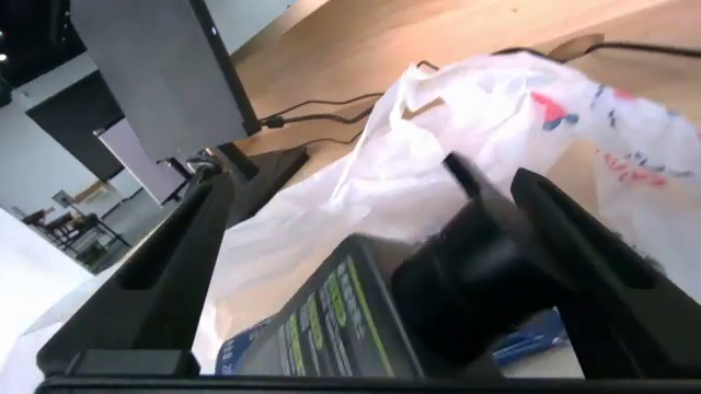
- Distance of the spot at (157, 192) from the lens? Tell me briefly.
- 104.4 cm.
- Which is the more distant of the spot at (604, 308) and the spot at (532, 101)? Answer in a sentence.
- The spot at (532, 101) is deeper.
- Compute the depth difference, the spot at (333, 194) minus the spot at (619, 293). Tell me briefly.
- Around 20.5 cm deeper.
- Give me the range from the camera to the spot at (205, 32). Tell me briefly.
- 31.4 cm.
